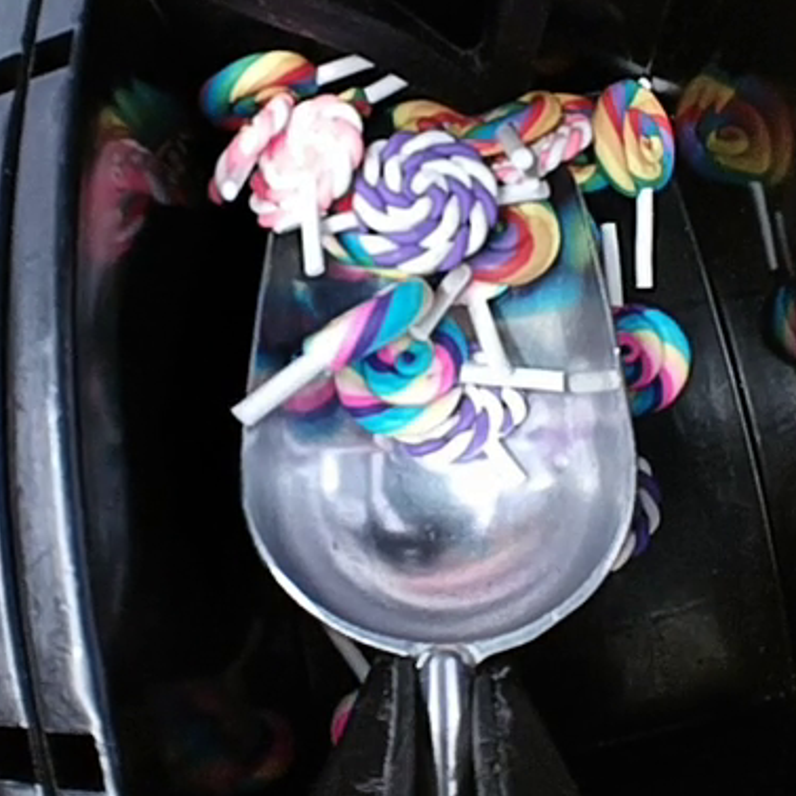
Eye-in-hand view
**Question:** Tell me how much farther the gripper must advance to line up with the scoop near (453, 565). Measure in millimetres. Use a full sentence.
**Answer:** The approach depth from the fingertips to the scoop near (453, 565) is about 12 mm.

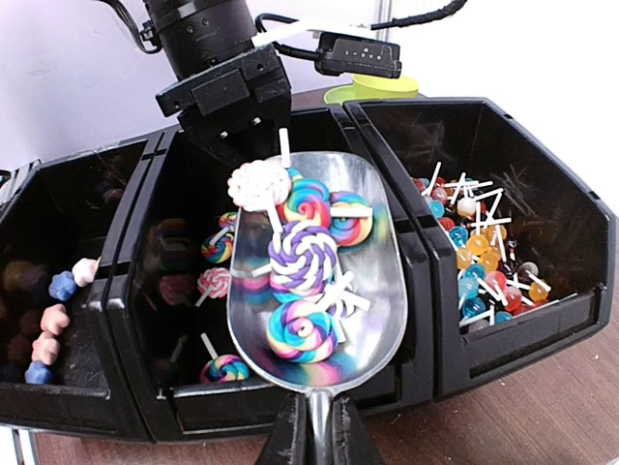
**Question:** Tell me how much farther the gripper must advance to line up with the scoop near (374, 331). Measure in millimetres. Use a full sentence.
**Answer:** The approach depth from the fingertips to the scoop near (374, 331) is about 21 mm.

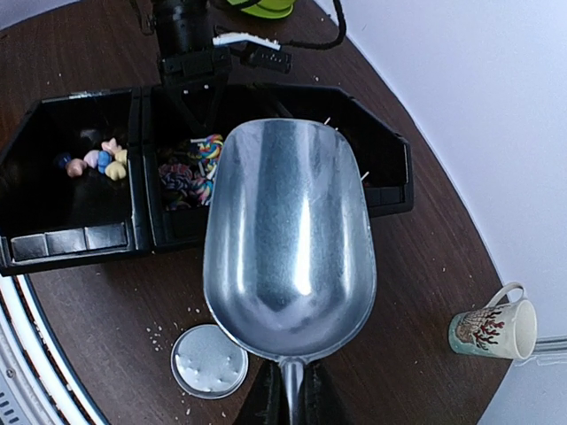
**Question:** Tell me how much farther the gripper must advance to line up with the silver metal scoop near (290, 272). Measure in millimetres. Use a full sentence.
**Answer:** The approach depth from the fingertips to the silver metal scoop near (290, 272) is about 24 mm.

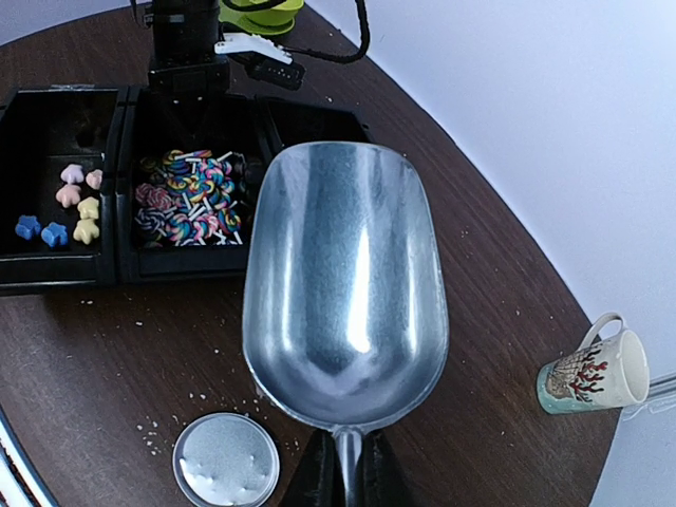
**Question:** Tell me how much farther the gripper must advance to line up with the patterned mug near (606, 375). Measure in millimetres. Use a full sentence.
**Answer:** The approach depth from the fingertips to the patterned mug near (606, 375) is about 171 mm.

